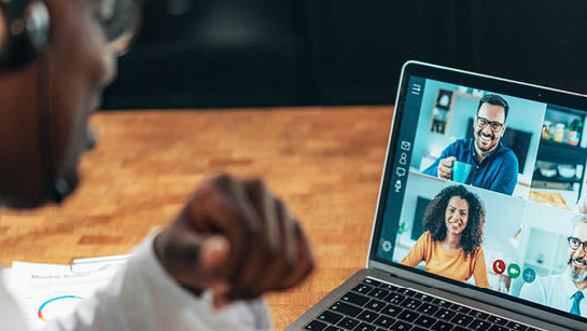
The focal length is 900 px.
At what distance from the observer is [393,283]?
1037 mm

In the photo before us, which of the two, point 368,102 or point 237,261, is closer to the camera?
point 237,261

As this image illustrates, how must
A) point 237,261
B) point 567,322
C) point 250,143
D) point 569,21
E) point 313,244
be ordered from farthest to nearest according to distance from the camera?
point 569,21 > point 250,143 > point 313,244 > point 567,322 > point 237,261

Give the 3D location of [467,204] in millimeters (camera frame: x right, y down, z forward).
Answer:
(196, 43, 1003)

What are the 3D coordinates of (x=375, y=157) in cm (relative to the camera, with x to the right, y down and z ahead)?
(13, -1, 143)

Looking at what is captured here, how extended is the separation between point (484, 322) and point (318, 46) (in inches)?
80.8

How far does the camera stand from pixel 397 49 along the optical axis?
2867 millimetres

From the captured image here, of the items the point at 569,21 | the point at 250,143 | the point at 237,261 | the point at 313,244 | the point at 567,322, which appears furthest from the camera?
the point at 569,21

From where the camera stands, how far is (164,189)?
1.39 metres

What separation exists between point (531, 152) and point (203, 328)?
16.1 inches

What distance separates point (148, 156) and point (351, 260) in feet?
1.64

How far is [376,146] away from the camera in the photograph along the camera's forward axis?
147 cm

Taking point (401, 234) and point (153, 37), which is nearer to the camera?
point (401, 234)

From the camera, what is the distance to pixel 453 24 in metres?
2.81

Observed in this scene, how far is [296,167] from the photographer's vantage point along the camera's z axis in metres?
1.42

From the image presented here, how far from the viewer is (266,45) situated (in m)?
2.95

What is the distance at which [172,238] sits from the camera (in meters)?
0.74

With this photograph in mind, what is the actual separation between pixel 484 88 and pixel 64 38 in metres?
0.52

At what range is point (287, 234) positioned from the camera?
2.29 ft

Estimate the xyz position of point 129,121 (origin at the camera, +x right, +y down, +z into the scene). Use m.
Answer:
(-0.30, -0.08, 1.65)

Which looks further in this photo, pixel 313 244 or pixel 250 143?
pixel 250 143

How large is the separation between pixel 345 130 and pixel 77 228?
0.49 metres

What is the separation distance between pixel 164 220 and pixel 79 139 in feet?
1.96
